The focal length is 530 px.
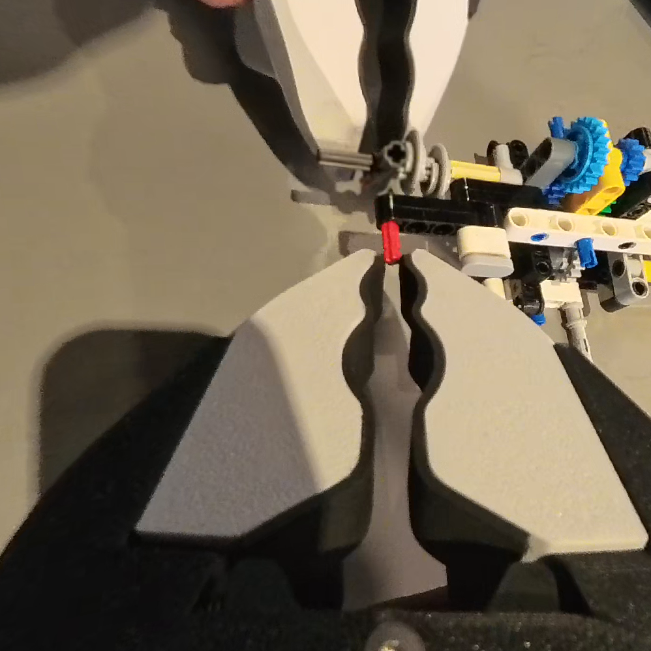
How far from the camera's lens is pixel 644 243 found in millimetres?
152

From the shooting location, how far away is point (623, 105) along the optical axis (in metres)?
0.233

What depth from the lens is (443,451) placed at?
75mm

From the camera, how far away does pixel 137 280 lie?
0.162 metres

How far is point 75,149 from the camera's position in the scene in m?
0.173

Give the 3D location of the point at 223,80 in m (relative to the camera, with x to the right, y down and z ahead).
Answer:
(-0.036, -0.091, 0.193)

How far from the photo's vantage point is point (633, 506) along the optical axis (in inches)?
2.57

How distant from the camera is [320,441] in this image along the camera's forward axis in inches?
3.08

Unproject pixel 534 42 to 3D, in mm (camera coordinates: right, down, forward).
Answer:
(103, -139, 236)

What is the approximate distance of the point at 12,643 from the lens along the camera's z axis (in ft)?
0.199

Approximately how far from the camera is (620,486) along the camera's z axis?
6.8cm

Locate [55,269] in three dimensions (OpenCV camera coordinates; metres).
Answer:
(-0.074, -0.017, 0.159)
